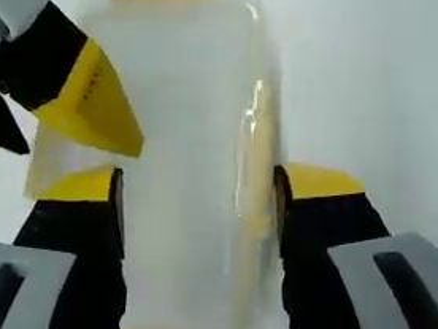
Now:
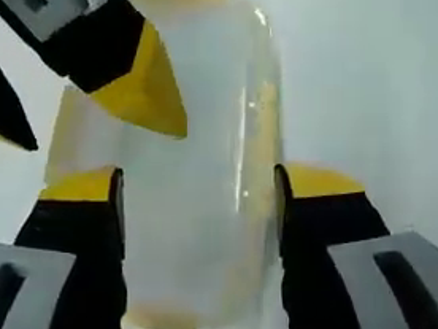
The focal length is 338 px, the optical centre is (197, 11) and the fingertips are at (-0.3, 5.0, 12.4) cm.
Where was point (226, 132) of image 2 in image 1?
[220, 133]
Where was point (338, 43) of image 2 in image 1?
[340, 38]
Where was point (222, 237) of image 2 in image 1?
[220, 245]
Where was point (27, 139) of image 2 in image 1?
[17, 142]
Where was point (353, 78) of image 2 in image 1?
[357, 75]
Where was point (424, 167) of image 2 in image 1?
[435, 169]
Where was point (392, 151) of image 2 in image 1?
[402, 153]
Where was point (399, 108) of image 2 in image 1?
[408, 107]
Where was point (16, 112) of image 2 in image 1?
[4, 116]
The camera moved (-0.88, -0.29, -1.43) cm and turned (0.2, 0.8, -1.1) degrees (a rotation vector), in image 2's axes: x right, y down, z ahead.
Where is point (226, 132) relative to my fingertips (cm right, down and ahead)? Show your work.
Match in image 1: (220, 133)
Lens distortion: small
Without the rotation = (220, 133) rotated by (-0.2, -0.8, 1.1) degrees = (213, 135)
Parallax in x = 213 - 226 = -13 px
Pixels from centre = 213 - 197 = 16 px
Depth = (focal length × move right - pixels from centre × move ahead) / parallax = (338 × (-0.88) - 16 × (-1.43)) / (-13) = (-297.44 - (-22.88)) / (-13) = -274.56 / (-13) = 21.1 cm
Right of the camera ≈ 1.9 cm
Down from the camera ≈ 7.9 cm
Offset = (right, down, depth) - fingertips = (1.9, 7.9, 21.1) - (-0.3, 5.0, 12.4) = (2.2, 2.9, 8.7) cm
Between the fingers? no
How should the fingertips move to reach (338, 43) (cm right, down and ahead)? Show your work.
Match in image 1: (340, 38)
Lens distortion: too large to triangulate
Depth by eye ≈ 23.3 cm
Right of the camera ≈ 10.5 cm
Down from the camera ≈ 2.4 cm
Offset = (right, down, depth) - fingertips = (10.5, 2.4, 23.3) - (-0.3, 5.0, 12.4) = (10.8, -2.6, 10.9) cm
Between the fingers? no
